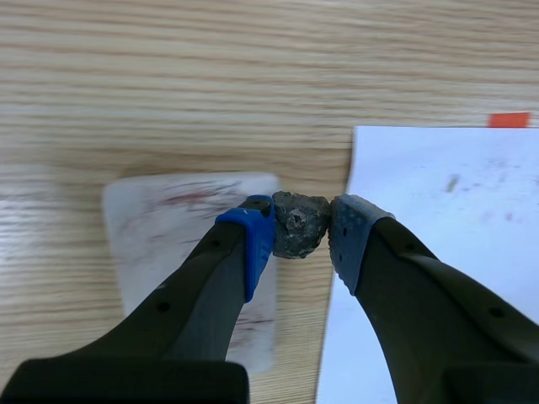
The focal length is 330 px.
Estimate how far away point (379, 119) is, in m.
0.132
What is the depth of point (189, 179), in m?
0.118
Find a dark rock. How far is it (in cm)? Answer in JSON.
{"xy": [301, 216], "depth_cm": 13.9}
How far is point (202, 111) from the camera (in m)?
0.119
